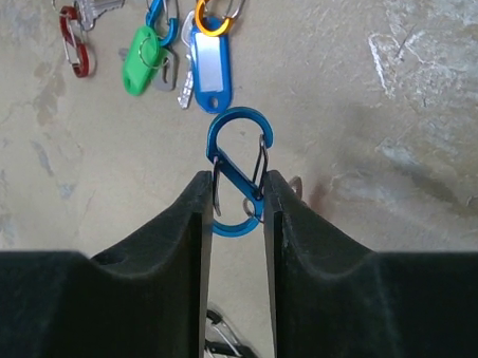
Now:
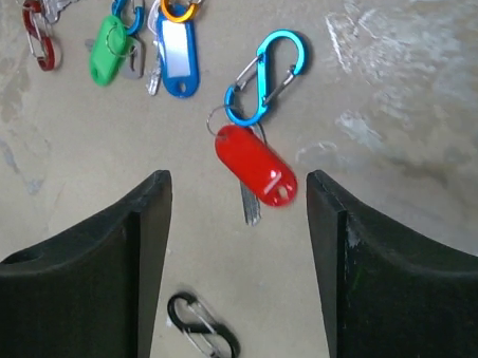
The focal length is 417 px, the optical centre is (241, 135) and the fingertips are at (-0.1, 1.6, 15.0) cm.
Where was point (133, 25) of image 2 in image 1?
[167, 37]
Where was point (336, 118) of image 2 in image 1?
[376, 146]
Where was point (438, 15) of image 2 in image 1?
out of view
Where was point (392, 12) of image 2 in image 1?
[443, 35]
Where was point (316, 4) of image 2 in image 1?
[359, 23]
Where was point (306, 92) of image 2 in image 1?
[344, 116]
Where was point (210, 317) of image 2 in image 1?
[234, 339]
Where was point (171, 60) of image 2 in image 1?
[204, 74]
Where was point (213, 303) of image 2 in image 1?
[238, 324]
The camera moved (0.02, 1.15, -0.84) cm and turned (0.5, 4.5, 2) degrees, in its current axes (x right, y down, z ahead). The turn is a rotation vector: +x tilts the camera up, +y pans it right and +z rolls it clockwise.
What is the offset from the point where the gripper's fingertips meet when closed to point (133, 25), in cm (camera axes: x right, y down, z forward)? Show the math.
Match in image 1: (167, 37)
Lens distortion: small
Without the rotation = (167, 37) rotated by (-0.5, -4.5, -2) degrees = (129, 42)
Shift in y = 42 - 25 = 17 px
Pixels from centre = 42 - 135 = -93 px
Depth = (focal length · move down - pixels from centre · move ahead) / shift = (417 · 1.15 - (-93) · (-0.84)) / 17 = (479.55 - 78.12) / 17 = 401.43 / 17 = 23.6 cm
Right of the camera = (x - centre x) · depth / focal length = (133 - 241) · 23.6 / 417 = -6.1 cm
Down from the camera = (y - centre y) · depth / focal length = (25 - 135) · 23.6 / 417 = -6.2 cm
Offset = (right, down, depth) - fingertips = (-6.1, -6.2, 23.6) - (-0.1, 1.6, 15.0) = (-6.0, -7.8, 8.6) cm
Between the fingers? no
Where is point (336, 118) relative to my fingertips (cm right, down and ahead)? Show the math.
Match in image 1: (376, 146)
Lens distortion: small
Without the rotation = (376, 146) rotated by (-0.5, -4.5, -2) degrees = (341, 145)
Shift in y = 145 - 118 = 27 px
Pixels from centre = 145 - 135 = 10 px
Depth = (focal length · move down - pixels from centre · move ahead) / shift = (417 · 1.15 - 10 · (-0.84)) / 27 = (479.55 - (-8.4)) / 27 = 487.95 / 27 = 18.1 cm
Right of the camera = (x - centre x) · depth / focal length = (336 - 241) · 18.1 / 417 = 4.1 cm
Down from the camera = (y - centre y) · depth / focal length = (118 - 135) · 18.1 / 417 = -0.7 cm
Offset = (right, down, depth) - fingertips = (4.1, -0.7, 18.1) - (-0.1, 1.6, 15.0) = (4.2, -2.3, 3.1) cm
Between the fingers? no
